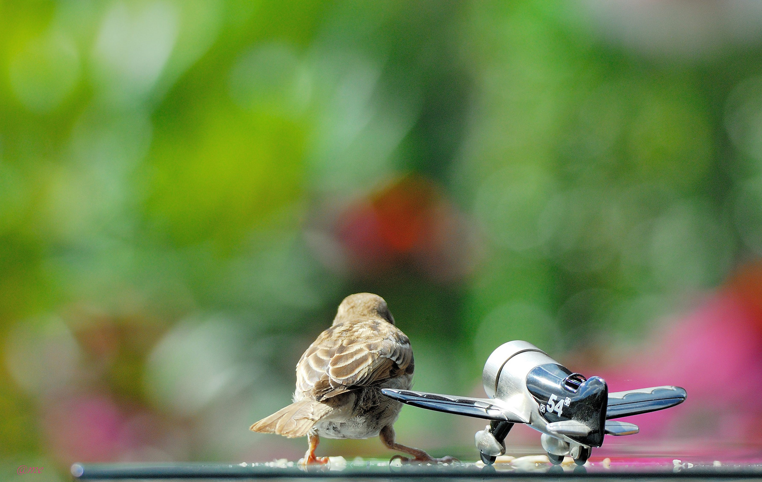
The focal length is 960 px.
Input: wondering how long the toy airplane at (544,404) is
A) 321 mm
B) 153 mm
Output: B) 153 mm
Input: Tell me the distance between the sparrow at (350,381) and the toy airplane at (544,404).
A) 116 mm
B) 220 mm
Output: A) 116 mm
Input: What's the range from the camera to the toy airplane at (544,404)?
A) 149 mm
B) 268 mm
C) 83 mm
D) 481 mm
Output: D) 481 mm
